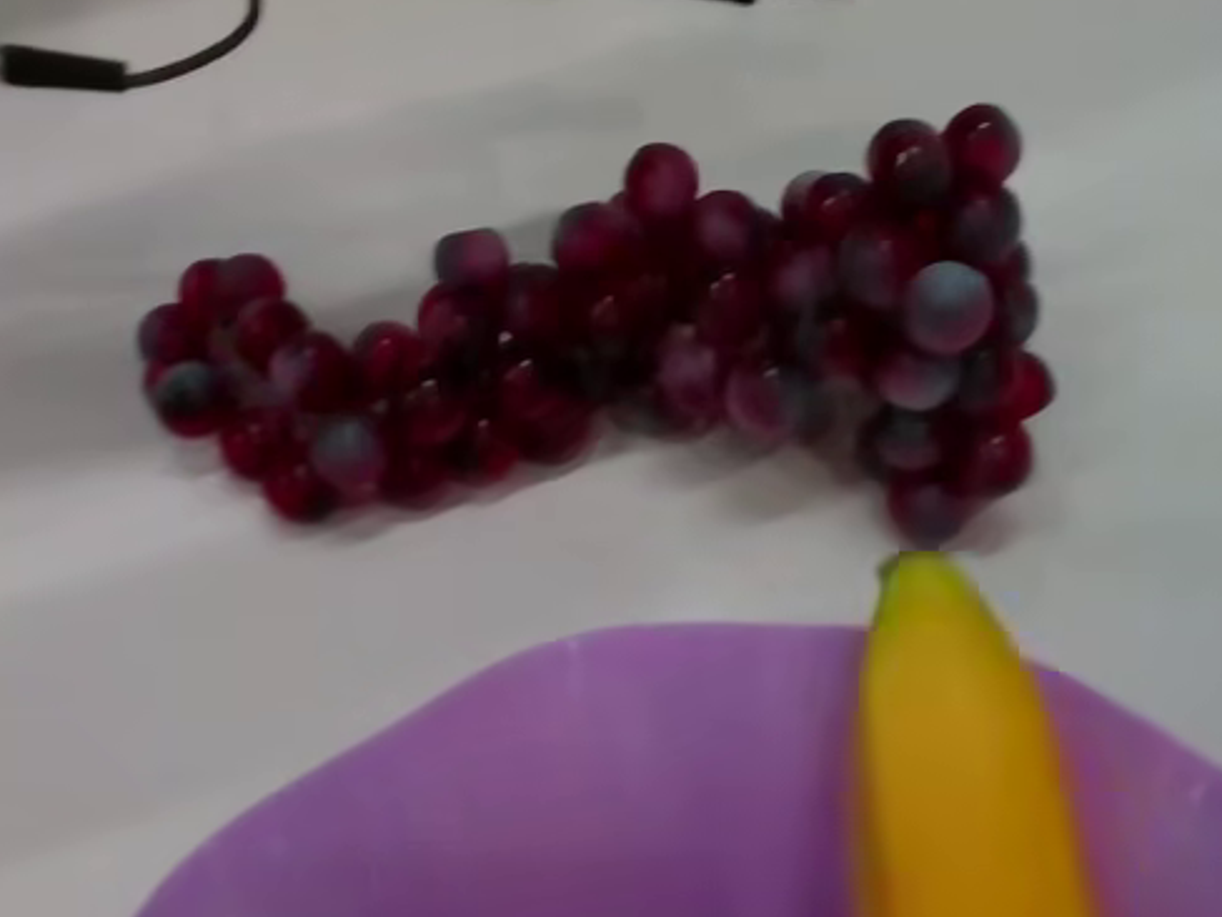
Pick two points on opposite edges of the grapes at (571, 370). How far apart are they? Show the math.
True size ≈ 21.4 cm
Opposite edges: (160, 422), (1037, 313)
Apparent size = √((1037 - 160)² + (422 - 313)²) = 884 px
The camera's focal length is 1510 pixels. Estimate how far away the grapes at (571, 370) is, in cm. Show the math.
Distance from the camera = focal length · true size / apparent size = 1510 · 21.4 / 884 = 36.6 cm
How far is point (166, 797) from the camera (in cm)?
31.1
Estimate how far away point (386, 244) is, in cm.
45.3
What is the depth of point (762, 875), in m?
0.273
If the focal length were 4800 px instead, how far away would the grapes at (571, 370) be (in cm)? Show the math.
Distance from the camera = focal length · true size / apparent size = 4800 · 21.4 / 884 = 116.2 cm
